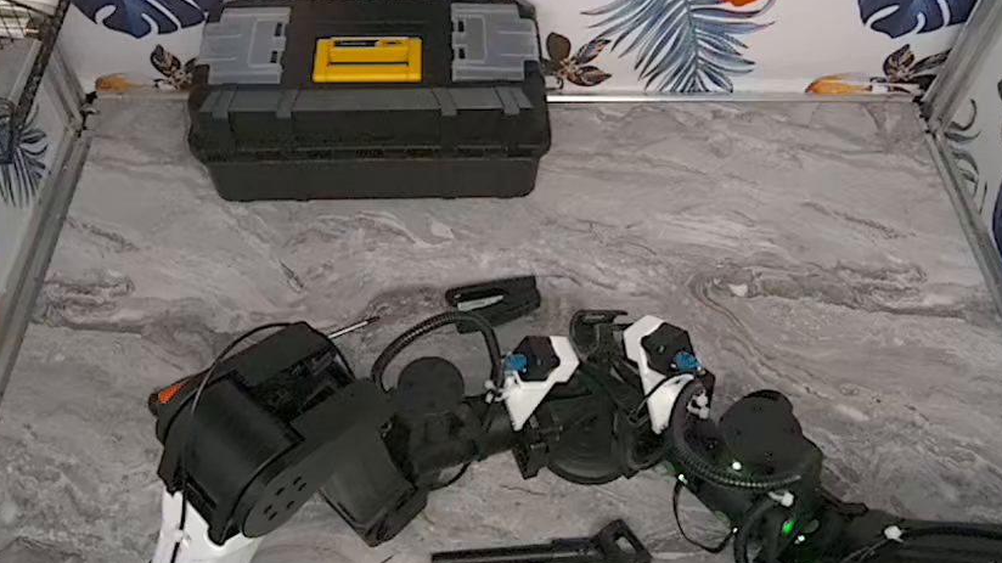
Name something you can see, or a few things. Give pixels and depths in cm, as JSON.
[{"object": "black plastic toolbox", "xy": [294, 97], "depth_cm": 99.3}]
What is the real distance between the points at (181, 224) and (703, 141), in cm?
67.9
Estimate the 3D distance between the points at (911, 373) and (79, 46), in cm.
110.4
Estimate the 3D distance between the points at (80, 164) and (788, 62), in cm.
95.6
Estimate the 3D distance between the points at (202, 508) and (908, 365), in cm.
77.8
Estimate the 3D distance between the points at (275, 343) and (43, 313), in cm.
54.9
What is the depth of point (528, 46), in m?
1.054
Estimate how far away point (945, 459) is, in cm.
91.9
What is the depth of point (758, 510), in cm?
66.7
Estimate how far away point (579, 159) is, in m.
1.178
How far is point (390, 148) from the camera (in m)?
1.030
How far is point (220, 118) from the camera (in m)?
1.001
